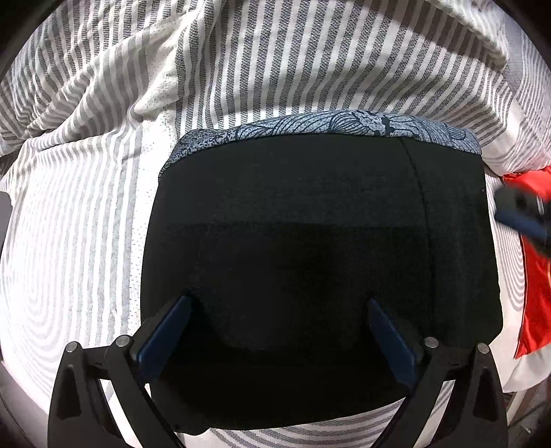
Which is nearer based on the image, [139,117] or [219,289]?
[219,289]

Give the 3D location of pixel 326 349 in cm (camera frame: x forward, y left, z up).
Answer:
(9.1, -2.4, -5.5)

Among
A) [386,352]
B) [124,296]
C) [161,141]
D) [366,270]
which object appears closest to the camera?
[386,352]

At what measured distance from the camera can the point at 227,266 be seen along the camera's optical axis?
0.101 meters

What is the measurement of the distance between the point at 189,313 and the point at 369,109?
0.798 feet

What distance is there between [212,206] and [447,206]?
13.9 cm

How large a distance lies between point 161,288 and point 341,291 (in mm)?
93

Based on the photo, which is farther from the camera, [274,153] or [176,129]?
[176,129]

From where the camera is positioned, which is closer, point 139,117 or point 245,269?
point 245,269

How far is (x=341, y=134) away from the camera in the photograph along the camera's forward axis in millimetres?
111

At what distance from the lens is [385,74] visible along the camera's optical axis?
5.22 inches

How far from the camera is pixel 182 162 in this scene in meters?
0.117

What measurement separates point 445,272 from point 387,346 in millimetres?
60

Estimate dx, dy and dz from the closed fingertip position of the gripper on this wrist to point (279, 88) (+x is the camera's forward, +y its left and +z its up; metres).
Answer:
(0.032, -0.002, 0.170)

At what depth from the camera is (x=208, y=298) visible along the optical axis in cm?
9.8

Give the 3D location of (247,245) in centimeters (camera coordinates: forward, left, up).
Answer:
(10.2, 1.5, -0.5)

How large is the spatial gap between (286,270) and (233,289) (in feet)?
0.090

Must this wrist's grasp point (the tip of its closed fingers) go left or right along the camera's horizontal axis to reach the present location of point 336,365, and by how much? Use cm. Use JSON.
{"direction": "right", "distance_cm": 3.0}

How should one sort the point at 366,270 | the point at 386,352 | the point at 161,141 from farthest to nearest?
the point at 161,141
the point at 366,270
the point at 386,352

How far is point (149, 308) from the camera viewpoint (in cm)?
9.9

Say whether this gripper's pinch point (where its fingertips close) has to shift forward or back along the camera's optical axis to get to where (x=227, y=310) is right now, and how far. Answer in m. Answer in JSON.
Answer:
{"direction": "back", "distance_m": 0.034}

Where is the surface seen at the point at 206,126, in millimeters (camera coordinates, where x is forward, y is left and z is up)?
(197, 76, 116)

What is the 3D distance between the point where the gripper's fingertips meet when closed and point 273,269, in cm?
3.6

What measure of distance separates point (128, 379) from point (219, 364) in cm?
5.5

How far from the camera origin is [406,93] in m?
0.150

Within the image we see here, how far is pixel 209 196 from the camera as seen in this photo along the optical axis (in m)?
0.108

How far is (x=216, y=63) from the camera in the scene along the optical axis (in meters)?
0.139
